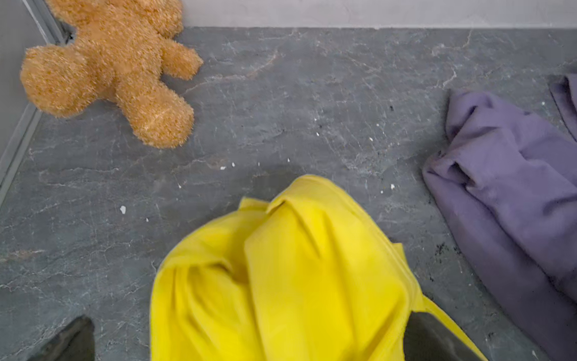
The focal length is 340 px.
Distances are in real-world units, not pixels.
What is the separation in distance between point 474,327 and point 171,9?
0.534m

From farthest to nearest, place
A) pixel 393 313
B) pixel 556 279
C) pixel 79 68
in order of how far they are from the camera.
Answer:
pixel 556 279, pixel 79 68, pixel 393 313

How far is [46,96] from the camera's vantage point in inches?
12.27

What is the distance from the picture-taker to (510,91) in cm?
53.0

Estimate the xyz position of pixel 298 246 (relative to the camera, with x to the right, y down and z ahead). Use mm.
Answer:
(6, 44, 257)

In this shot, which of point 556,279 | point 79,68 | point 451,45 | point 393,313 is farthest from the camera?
point 451,45

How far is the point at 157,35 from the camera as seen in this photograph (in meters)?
0.472

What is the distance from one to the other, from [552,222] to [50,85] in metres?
0.537

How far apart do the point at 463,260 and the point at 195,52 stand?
45.8 cm

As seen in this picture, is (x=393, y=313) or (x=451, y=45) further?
(x=451, y=45)

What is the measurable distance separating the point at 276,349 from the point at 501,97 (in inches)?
18.90

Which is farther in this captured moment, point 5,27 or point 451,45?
point 451,45

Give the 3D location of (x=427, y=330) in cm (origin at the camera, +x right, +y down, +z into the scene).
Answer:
(3.4, 3.4, 9.4)

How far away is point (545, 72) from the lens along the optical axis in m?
0.554

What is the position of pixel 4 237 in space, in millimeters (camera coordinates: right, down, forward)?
(-334, 63, 376)

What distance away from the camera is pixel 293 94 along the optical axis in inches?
19.82

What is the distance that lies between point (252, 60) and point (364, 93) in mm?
181

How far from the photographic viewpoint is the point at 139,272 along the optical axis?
14.65 inches

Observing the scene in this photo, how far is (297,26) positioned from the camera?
0.587m

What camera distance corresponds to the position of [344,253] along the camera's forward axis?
0.252m

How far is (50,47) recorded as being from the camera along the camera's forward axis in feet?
1.028

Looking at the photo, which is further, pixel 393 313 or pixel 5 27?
pixel 5 27

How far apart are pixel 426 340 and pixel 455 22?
0.645 meters
